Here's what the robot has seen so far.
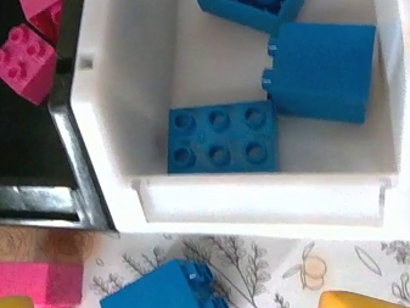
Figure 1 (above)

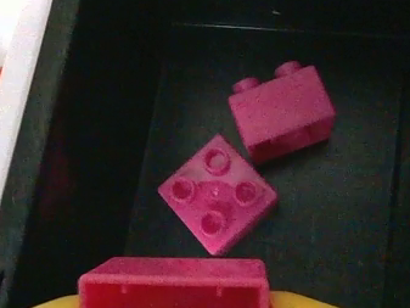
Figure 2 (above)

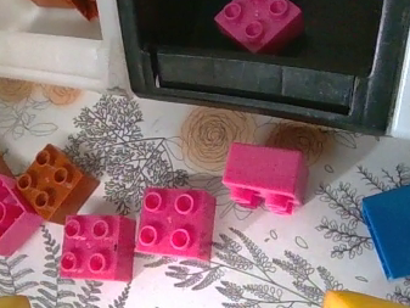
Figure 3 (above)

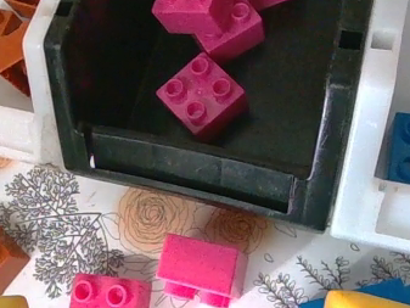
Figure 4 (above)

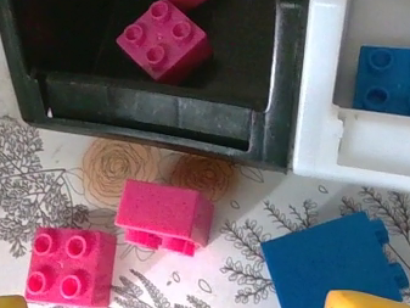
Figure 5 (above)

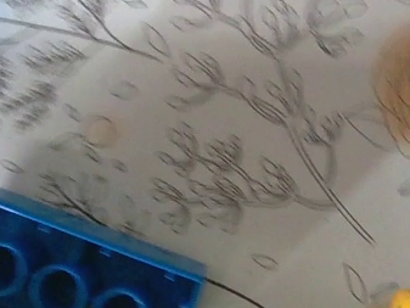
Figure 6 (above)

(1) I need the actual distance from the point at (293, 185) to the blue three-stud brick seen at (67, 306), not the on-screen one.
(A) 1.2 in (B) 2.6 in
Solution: B
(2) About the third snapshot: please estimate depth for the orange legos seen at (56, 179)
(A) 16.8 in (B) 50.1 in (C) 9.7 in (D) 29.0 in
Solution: C
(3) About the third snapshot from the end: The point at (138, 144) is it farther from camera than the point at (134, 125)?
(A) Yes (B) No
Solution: B
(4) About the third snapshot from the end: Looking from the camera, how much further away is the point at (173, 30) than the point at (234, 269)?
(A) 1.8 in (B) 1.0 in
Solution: A
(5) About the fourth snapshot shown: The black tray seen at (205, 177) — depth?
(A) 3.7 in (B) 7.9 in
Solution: B
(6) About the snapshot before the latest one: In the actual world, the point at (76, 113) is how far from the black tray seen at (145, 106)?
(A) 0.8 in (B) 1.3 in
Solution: B
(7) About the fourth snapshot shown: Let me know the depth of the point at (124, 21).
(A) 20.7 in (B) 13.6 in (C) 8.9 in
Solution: C
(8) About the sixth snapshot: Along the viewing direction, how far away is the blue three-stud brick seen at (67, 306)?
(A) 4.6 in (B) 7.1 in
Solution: A
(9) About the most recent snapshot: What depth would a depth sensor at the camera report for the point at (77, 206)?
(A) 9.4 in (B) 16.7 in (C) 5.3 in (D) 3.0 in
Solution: C
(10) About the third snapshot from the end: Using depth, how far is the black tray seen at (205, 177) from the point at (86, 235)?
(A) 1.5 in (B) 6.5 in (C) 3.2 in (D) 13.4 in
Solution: C
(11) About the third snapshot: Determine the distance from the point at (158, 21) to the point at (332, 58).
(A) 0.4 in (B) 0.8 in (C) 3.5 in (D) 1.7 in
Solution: C
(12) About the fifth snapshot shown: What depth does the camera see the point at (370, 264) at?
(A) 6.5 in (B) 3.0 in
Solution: A
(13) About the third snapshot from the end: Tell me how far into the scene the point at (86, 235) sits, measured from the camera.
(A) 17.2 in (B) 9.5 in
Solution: B
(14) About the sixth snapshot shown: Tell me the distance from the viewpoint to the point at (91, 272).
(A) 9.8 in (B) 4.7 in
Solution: B
